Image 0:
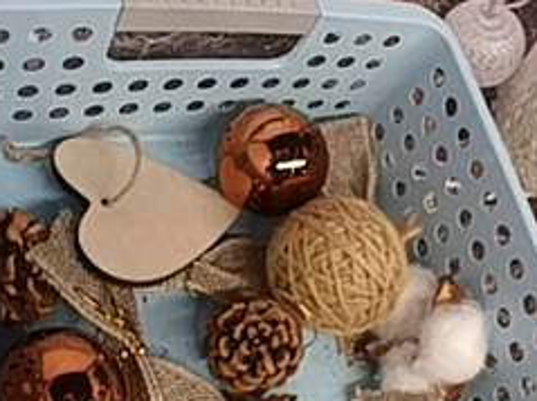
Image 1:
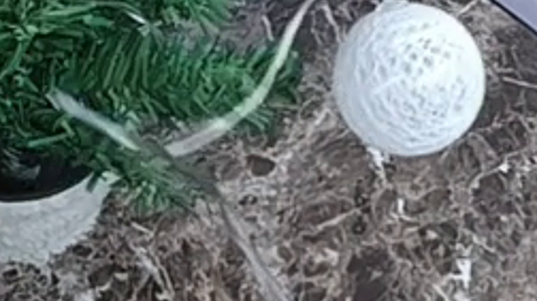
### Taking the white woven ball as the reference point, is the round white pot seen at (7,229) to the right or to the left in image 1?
Left

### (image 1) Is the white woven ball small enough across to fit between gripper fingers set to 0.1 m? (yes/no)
Yes

